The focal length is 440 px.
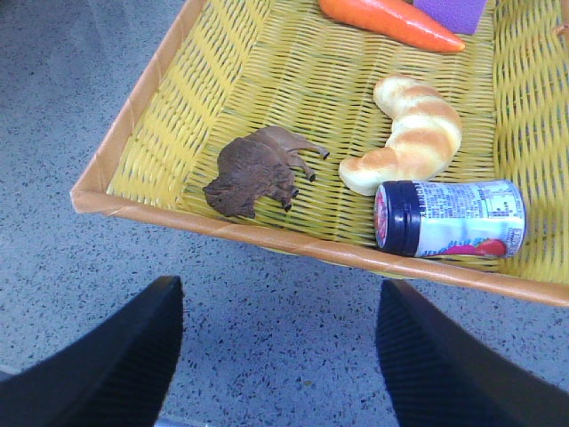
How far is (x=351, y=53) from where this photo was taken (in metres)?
0.39

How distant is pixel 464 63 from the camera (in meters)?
0.39

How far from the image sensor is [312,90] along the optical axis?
36.8 centimetres

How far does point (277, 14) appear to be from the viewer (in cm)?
41.5

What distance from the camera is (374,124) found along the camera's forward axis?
1.138ft

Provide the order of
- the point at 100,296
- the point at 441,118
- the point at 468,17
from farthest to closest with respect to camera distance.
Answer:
the point at 468,17, the point at 441,118, the point at 100,296

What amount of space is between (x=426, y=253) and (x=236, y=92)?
0.20 meters

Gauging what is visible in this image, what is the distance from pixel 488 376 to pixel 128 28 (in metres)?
0.42

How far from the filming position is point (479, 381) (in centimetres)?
7.0

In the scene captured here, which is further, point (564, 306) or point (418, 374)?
point (564, 306)

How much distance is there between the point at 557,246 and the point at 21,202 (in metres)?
0.35

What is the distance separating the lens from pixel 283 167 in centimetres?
29.2

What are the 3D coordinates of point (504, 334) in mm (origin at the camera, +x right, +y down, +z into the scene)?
(136, 80, 270)

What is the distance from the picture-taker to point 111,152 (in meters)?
0.25

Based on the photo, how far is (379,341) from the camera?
116mm

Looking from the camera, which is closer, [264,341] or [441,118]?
[264,341]

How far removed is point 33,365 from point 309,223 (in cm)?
18.7

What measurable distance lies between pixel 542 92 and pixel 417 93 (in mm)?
90

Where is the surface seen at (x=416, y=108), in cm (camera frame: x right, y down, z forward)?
(9.5, -6.7, 31.1)

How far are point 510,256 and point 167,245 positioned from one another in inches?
8.59

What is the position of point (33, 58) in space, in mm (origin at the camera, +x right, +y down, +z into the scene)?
(-217, -127, 386)

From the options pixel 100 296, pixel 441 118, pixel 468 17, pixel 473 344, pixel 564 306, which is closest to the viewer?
pixel 473 344
